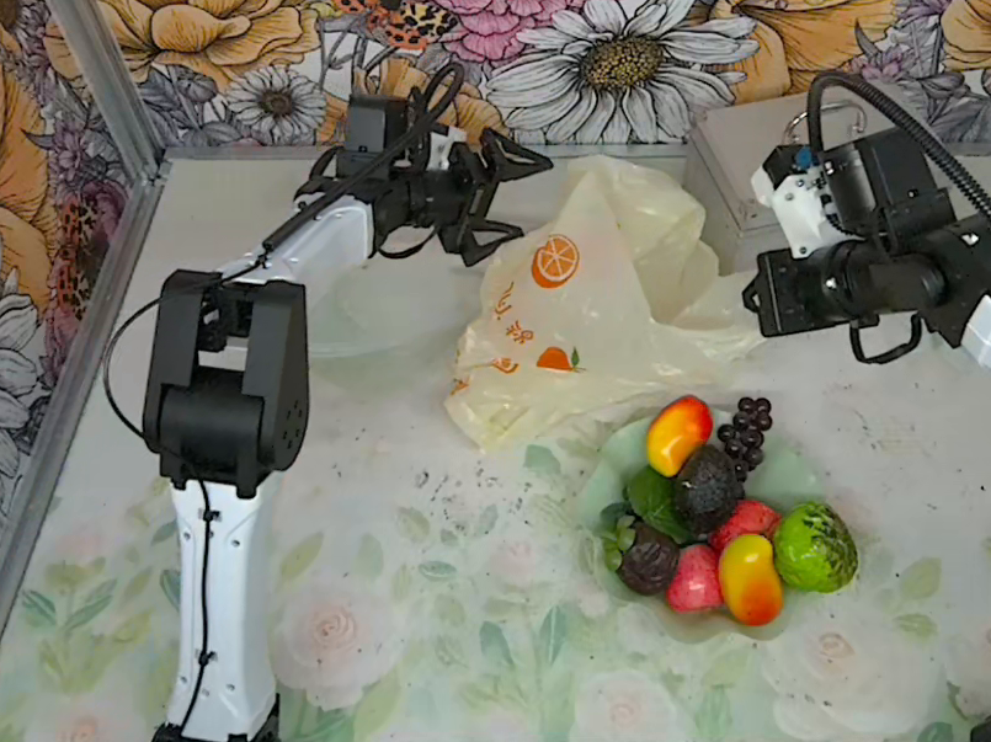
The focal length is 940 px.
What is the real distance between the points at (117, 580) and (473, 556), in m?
0.332
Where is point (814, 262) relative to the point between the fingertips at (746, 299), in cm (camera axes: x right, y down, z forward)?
2.8, -3.6, -11.6
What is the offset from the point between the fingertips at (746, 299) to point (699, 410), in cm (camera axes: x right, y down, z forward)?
-2.9, 11.2, 7.7
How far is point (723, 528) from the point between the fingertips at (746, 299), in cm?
20.8
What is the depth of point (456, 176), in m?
0.938
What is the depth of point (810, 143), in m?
0.718
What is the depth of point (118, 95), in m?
1.183
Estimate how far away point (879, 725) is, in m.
0.805
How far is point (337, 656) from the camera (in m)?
0.835
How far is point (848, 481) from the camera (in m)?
0.945
